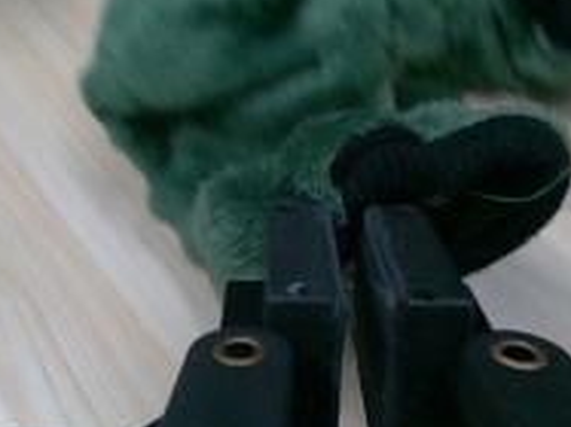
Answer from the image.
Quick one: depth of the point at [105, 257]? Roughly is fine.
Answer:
The point at [105, 257] sits about 0.19 meters away.
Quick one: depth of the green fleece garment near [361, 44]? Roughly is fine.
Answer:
The green fleece garment near [361, 44] sits about 0.18 meters away.
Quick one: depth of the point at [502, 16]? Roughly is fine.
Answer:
The point at [502, 16] sits about 0.20 meters away.
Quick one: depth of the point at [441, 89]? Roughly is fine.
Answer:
The point at [441, 89] sits about 0.21 meters away.
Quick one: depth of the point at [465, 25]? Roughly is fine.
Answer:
The point at [465, 25] sits about 0.20 meters away.
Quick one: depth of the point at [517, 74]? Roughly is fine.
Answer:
The point at [517, 74] sits about 0.21 meters away.
